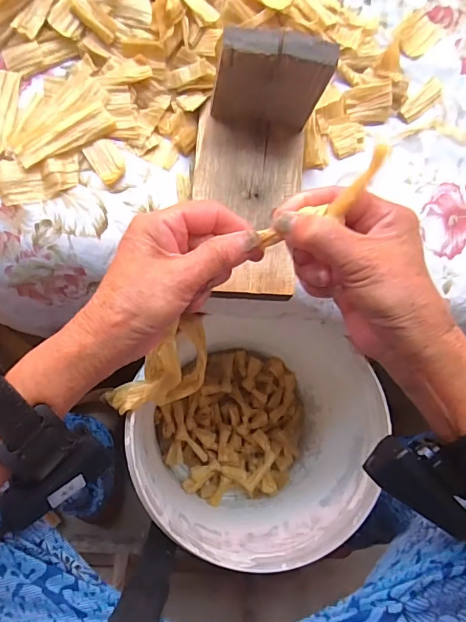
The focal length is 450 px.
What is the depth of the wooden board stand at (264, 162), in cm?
31.9
